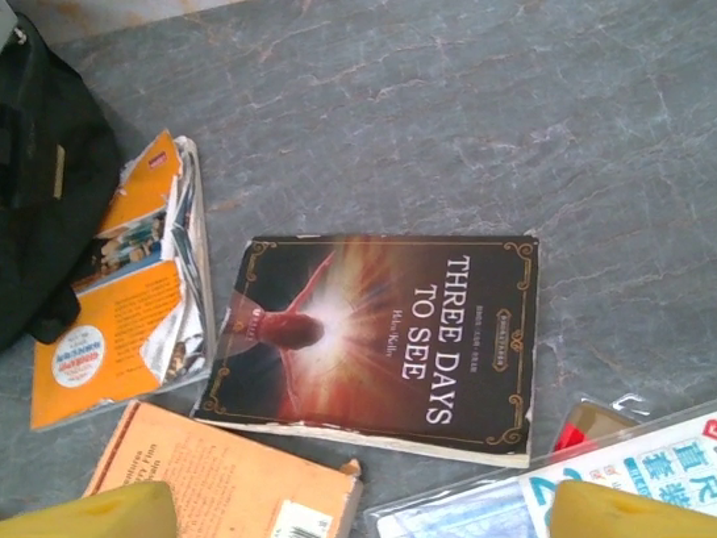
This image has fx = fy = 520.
From end to end, how long is the dark book in mm? No need to be exact. It's 208 millimetres long.
Tell me the distance from the viewpoint to the counter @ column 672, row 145. (in mm) No need to be exact. I'd say 330 millimetres.
